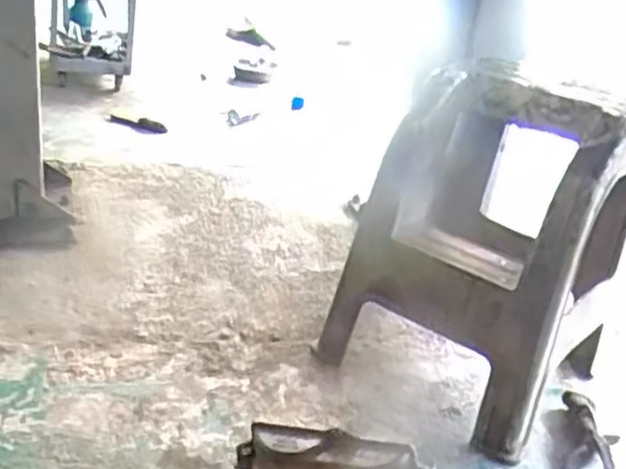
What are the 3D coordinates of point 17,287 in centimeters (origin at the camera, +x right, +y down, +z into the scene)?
(-64.0, 11.4, 149.7)

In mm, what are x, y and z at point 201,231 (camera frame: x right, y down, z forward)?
(-301, -8, 1926)

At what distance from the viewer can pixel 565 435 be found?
1385mm

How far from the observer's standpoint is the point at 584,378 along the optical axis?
5.048 feet

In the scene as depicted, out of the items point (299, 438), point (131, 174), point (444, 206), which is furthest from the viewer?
point (131, 174)

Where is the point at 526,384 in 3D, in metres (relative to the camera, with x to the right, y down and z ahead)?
(0.358, 0.255, 1.278)

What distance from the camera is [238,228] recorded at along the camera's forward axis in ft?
6.574

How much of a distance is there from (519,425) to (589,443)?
151 mm

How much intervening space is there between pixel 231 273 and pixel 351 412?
0.517 m

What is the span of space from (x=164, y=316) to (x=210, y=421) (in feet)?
1.086

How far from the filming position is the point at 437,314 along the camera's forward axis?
1.345 metres

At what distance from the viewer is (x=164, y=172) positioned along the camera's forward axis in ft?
7.181

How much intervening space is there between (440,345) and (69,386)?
2.599 ft

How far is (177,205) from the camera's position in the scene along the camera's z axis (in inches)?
79.79

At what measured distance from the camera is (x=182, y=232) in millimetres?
1907

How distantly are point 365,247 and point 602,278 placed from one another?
441 mm

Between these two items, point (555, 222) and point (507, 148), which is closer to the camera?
point (555, 222)

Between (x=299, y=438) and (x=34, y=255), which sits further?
(x=34, y=255)

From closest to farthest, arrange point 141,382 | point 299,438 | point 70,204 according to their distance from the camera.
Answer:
1. point 299,438
2. point 141,382
3. point 70,204

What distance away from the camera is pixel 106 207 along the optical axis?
1938 mm

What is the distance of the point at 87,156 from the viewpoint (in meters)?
2.342

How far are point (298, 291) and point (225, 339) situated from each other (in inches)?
11.08

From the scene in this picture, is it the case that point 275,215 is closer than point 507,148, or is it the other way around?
point 507,148
